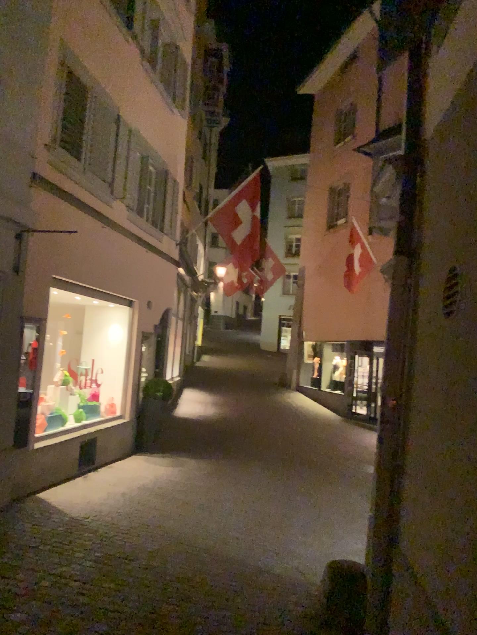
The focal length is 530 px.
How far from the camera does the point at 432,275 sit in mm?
3035

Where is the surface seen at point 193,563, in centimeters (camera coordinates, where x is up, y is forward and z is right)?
(-224, 468, -39)

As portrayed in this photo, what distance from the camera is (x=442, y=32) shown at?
9.66ft

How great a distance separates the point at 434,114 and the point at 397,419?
73.6 inches

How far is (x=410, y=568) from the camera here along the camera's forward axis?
2.65 m

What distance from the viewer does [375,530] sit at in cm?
342

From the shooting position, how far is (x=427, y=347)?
2893mm

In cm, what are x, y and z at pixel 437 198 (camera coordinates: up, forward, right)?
(67, 312, 118)

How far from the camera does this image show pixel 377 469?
3.47 meters

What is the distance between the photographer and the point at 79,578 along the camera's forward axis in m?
4.12

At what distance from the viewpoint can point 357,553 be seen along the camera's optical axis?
4887 millimetres

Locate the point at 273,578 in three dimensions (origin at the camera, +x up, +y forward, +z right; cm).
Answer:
(-228, 449, 30)

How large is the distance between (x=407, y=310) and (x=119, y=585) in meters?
3.02

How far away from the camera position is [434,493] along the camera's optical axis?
251 cm
